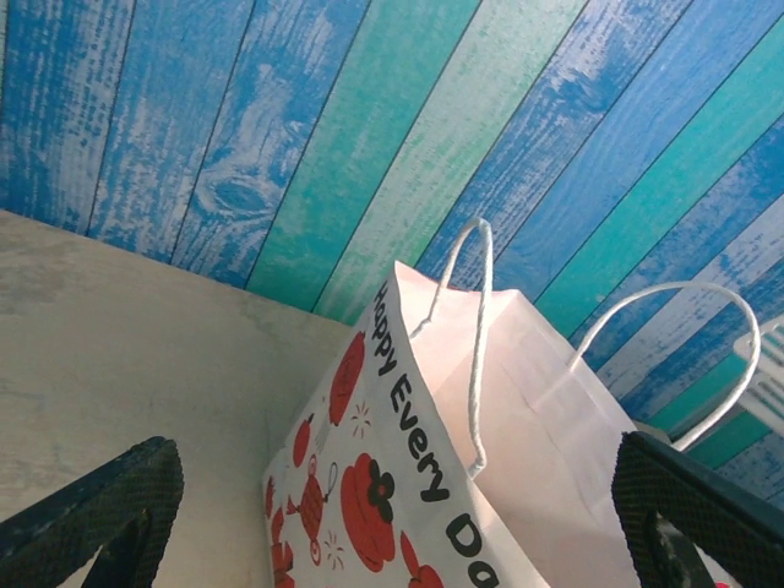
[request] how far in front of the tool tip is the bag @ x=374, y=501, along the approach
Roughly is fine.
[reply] 96 mm
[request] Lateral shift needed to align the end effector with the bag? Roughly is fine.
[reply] left: 11 mm
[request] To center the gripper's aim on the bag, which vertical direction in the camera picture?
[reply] down
